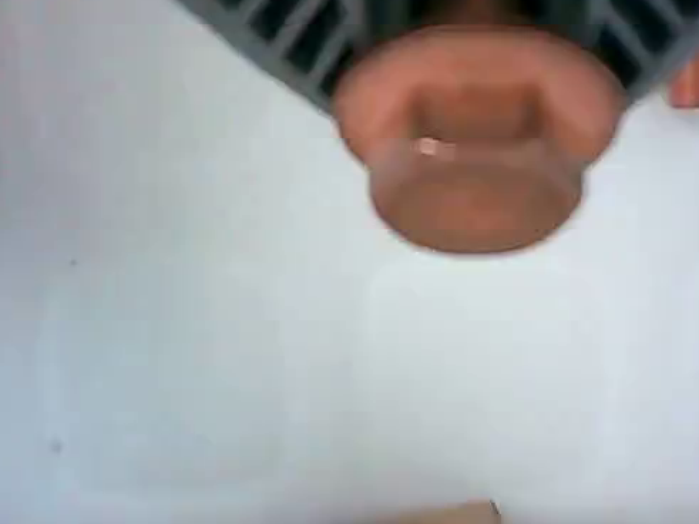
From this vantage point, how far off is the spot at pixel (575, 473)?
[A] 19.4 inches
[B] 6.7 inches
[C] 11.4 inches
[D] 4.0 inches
C
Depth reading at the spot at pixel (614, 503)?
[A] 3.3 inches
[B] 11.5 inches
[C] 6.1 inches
B
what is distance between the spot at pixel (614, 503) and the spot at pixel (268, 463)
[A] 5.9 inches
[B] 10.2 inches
A
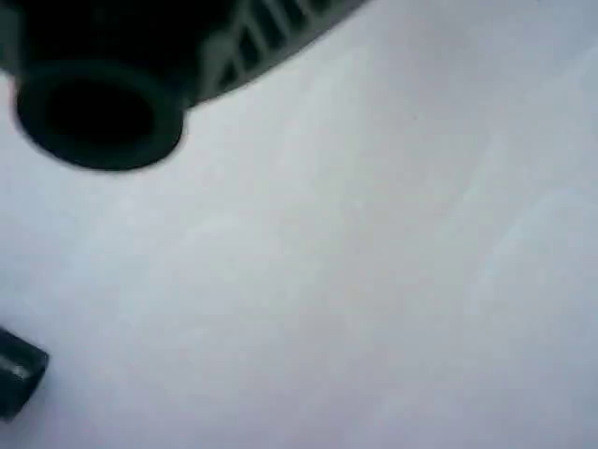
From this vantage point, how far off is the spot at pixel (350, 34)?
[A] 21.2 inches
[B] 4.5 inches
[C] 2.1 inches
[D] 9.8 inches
D
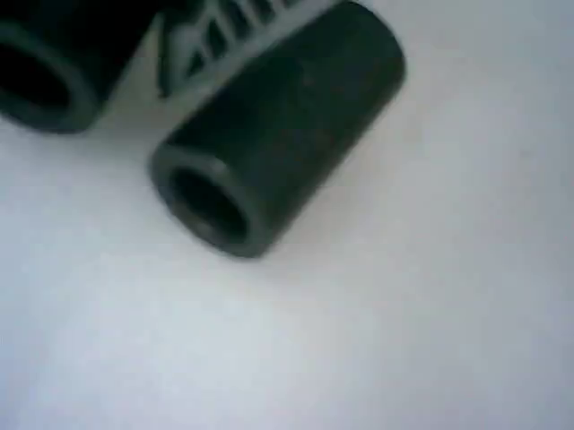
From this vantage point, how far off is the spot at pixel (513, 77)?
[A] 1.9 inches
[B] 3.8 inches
B
